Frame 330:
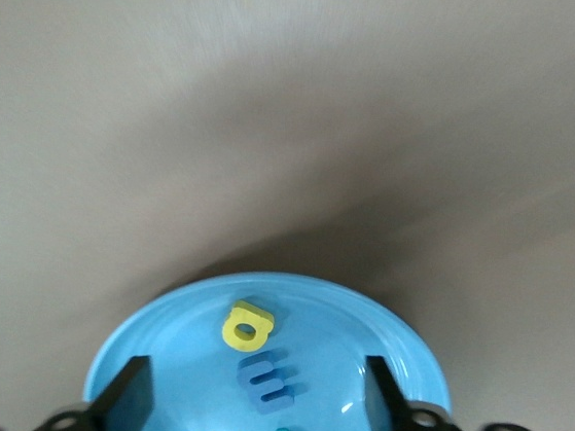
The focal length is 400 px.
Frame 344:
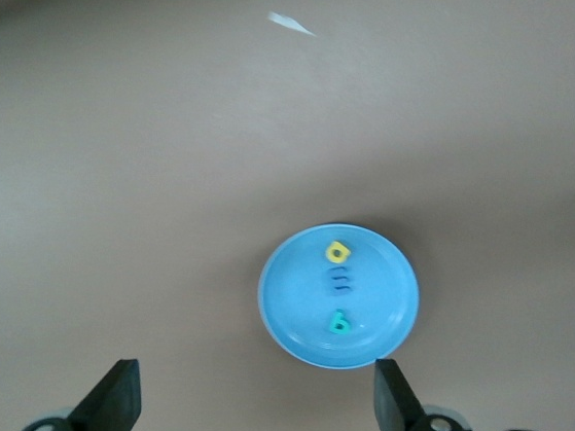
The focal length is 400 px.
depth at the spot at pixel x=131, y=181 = 0.51 m.
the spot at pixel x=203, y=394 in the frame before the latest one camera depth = 0.23 m.
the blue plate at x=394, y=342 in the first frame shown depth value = 0.21 m.
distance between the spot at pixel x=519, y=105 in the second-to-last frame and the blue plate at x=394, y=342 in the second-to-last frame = 0.13 m.
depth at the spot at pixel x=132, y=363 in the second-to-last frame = 0.14 m.
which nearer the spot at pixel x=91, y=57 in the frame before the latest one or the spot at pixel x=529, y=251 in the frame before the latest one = The spot at pixel x=91, y=57 in the frame before the latest one.
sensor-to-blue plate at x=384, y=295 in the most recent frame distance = 0.51 m.
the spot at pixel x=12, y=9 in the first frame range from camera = 0.17 m.
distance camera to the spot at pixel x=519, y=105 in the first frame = 0.18 m.
